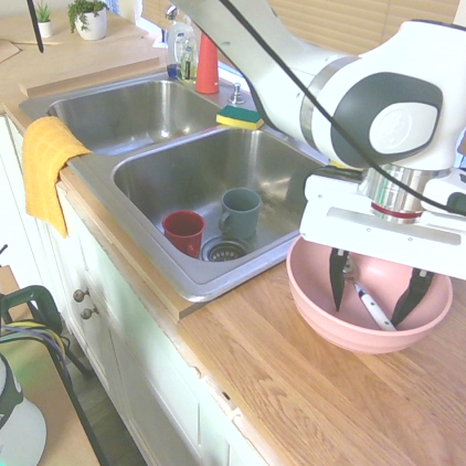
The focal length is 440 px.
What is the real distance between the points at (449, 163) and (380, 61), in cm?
13.5
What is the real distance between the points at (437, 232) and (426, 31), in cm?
20.8
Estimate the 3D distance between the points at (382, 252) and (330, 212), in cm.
7.3
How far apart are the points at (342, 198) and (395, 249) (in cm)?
8.2
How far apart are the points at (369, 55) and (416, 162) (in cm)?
11.5
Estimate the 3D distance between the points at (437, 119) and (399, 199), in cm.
9.4
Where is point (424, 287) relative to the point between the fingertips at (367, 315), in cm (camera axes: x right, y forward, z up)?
4.4, -5.9, 4.7
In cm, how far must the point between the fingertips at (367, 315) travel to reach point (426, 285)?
9.1
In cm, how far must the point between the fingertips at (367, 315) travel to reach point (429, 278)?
9.9
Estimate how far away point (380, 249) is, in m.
0.50
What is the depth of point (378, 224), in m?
0.49
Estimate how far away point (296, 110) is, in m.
0.41
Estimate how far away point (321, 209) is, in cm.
50.8
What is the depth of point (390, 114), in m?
0.36
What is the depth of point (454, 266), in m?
0.47
